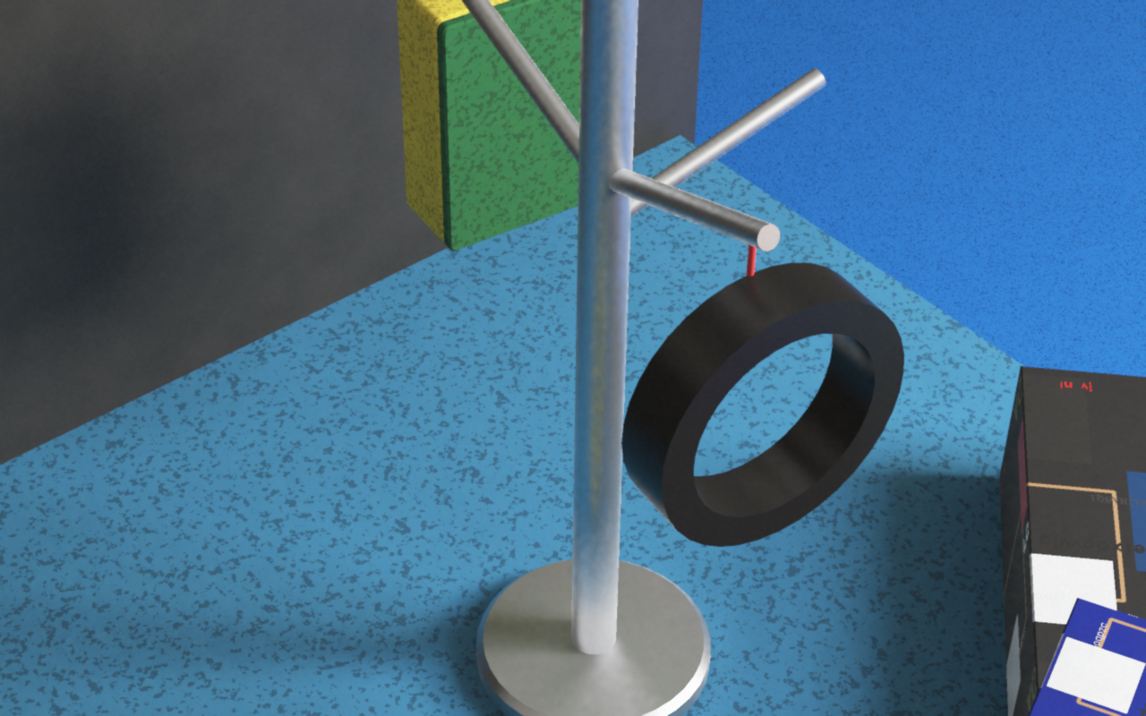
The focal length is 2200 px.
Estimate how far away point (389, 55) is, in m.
1.079
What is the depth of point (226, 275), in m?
1.084
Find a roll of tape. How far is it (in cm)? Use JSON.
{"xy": [721, 362], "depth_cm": 70.8}
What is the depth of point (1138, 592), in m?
0.899
